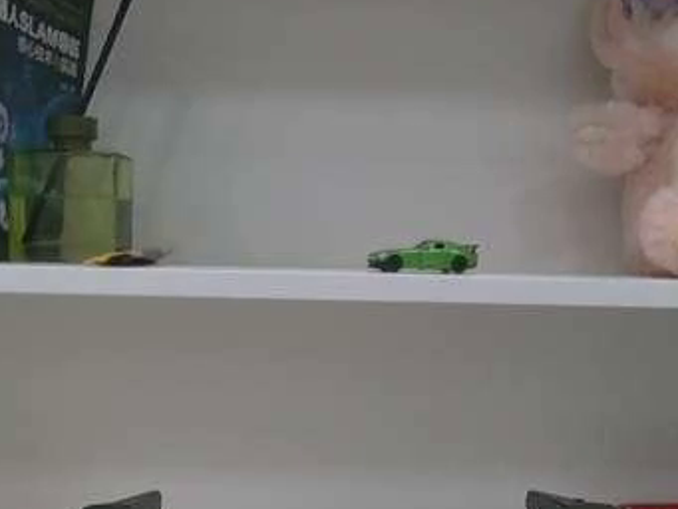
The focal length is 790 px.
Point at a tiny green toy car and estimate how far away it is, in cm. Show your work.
Pixel: (432, 255)
Opposite edges: (370, 255), (476, 258)
Size in pixels = √((476 - 370)² + (258 - 255)²) = 106 px
Real size ≈ 7.8 cm
Depth = focal length · real size / size in pixels = 790 · 7.8 / 106 = 58.1 cm
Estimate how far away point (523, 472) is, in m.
0.78
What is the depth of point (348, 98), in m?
0.74
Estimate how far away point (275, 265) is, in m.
0.76
